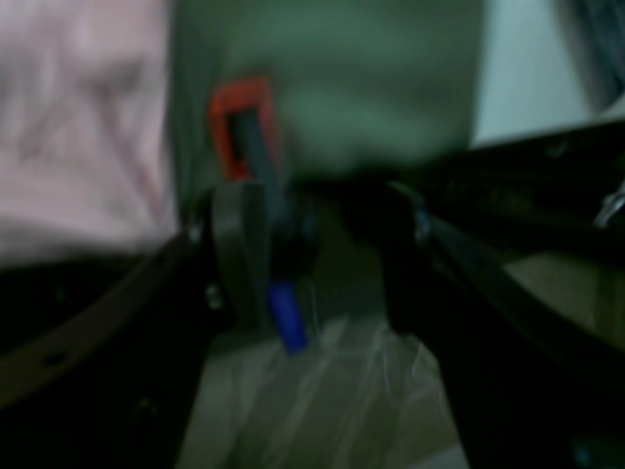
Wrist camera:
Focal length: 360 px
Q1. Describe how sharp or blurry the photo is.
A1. The photo is very blurry, with hardly any crisp detail.

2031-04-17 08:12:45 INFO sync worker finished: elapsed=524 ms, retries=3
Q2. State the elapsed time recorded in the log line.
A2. The elapsed time recorded is 524 ms.

Q3. What's the camera depth reading for the spot at pixel (x=116, y=169)? I need it in cm. Digits only.
A3. 16.1

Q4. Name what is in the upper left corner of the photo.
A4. Pale pink cloth

Q5. Depth estimate for the red clamp at pixel (x=240, y=124), please. I need it in cm. Digits only.
A5. 16.2

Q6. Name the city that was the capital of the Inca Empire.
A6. Cusco

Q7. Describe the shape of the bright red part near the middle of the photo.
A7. It looks like a small, roughly rectangular frame with a dark bar across it.

